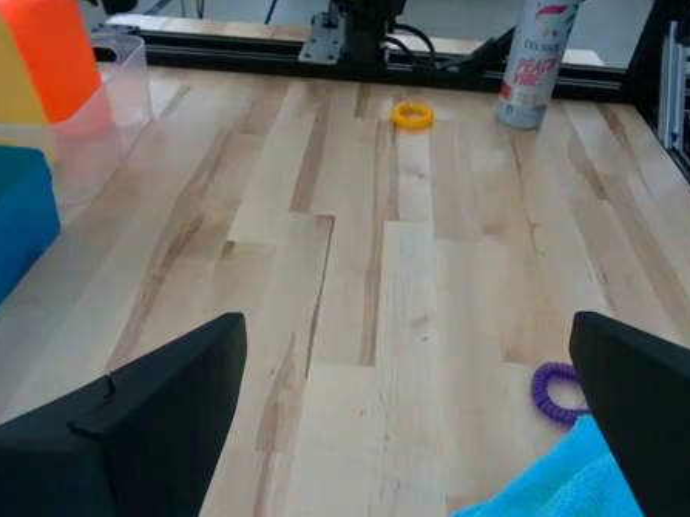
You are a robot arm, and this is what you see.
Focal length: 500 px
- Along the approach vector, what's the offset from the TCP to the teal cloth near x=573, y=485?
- I'd say 0.088 metres.
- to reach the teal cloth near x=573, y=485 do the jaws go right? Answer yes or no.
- yes
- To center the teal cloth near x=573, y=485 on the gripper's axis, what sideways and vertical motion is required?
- Shift 0.089 metres right and 0.135 metres down.
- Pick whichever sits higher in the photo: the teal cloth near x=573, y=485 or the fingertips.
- The fingertips are higher in the photo.
